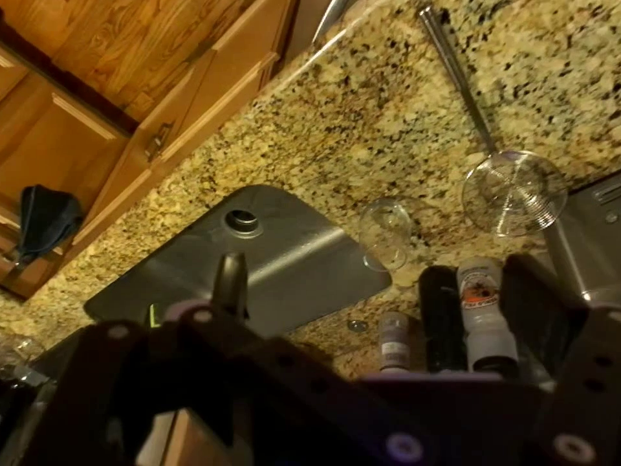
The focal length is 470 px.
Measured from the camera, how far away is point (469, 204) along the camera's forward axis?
0.80m

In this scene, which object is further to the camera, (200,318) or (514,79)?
(514,79)

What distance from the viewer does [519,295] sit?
152mm

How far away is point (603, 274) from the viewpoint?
641 millimetres

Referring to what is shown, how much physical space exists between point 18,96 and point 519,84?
1.70 meters

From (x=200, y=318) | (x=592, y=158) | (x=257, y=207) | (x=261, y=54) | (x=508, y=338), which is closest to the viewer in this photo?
(x=200, y=318)

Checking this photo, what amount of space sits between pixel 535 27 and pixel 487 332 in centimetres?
46.5

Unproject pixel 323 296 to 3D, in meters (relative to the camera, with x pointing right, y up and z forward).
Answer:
(0.030, -0.154, 1.151)

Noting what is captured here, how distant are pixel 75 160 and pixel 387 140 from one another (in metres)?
1.38

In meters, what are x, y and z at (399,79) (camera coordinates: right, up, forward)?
(0.119, 0.206, 0.646)

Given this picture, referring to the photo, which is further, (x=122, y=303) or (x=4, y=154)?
(x=4, y=154)

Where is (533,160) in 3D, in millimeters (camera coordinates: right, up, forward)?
(330, 108, 722)

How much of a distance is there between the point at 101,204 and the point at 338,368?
813 mm

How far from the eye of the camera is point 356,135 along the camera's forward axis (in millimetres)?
719

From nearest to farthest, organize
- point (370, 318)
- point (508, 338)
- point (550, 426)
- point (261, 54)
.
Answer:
point (550, 426) < point (508, 338) < point (261, 54) < point (370, 318)

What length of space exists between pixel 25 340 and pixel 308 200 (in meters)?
1.11

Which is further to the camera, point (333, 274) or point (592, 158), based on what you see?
point (333, 274)

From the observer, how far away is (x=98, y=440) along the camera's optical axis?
0.250 feet

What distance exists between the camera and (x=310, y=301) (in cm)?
118.4

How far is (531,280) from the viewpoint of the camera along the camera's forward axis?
14.5 centimetres

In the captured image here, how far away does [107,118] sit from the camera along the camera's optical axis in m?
1.84

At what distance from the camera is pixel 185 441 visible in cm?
147.6

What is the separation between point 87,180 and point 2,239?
0.36m
